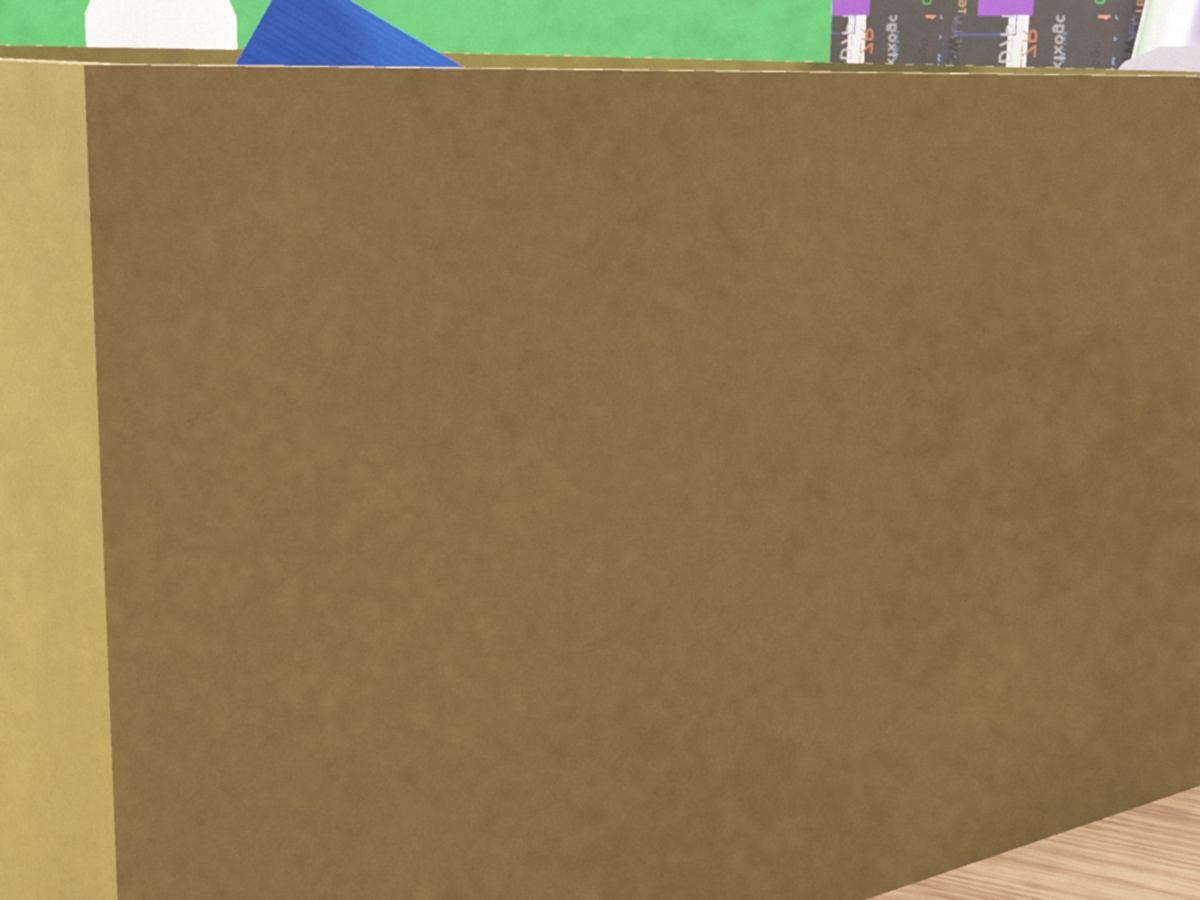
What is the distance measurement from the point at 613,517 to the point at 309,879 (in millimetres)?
81

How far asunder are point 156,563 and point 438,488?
50 mm

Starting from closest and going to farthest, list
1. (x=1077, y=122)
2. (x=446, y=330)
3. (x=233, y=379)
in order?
(x=233, y=379)
(x=446, y=330)
(x=1077, y=122)

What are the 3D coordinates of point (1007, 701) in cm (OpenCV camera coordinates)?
(8.9, 5.5, 40.3)

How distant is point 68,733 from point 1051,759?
0.732 ft

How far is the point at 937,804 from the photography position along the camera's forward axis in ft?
1.298

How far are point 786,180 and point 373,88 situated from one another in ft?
0.286

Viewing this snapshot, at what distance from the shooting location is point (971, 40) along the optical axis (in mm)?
825

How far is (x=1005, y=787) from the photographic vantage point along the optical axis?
408 mm

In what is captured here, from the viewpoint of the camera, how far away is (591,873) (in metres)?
0.342

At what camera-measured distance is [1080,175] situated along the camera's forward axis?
385 millimetres

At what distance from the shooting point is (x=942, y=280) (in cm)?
36.7

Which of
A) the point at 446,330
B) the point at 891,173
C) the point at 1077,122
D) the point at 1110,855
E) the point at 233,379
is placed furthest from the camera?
the point at 1110,855

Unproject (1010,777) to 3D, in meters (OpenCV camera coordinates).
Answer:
(0.091, 0.072, 0.408)

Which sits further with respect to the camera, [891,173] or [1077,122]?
[1077,122]

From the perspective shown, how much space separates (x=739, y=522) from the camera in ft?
1.139

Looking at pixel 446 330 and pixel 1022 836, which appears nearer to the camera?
pixel 446 330

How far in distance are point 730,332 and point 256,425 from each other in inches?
3.73

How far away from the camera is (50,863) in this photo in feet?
1.021

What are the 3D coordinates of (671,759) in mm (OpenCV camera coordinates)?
(13, 58, 348)

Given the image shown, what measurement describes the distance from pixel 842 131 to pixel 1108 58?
47.7 centimetres

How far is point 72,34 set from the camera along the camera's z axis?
3905 millimetres
